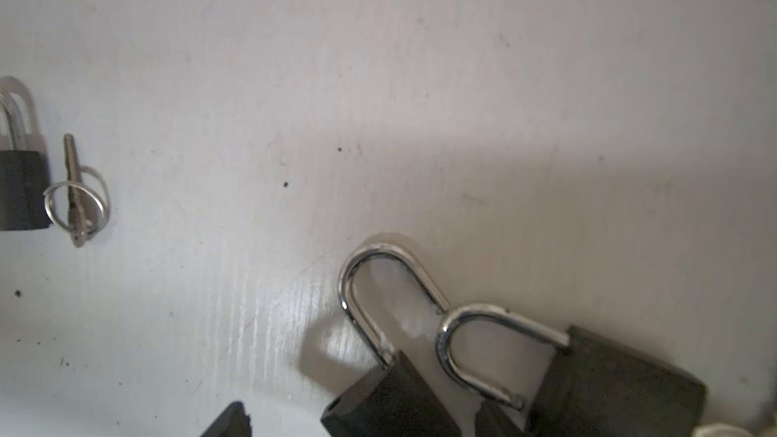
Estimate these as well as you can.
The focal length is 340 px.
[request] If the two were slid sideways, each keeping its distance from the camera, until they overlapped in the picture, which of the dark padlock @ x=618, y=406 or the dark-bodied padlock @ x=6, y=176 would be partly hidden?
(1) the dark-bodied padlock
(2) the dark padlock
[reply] 1
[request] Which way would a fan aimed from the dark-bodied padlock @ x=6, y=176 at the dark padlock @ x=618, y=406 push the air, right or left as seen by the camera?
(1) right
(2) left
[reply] 1
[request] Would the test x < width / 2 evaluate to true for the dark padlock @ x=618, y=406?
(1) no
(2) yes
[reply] 1
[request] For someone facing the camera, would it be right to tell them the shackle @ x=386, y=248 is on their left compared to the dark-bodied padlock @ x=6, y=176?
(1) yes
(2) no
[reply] 1
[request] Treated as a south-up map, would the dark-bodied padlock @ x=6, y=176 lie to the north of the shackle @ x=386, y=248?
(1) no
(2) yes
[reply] 1
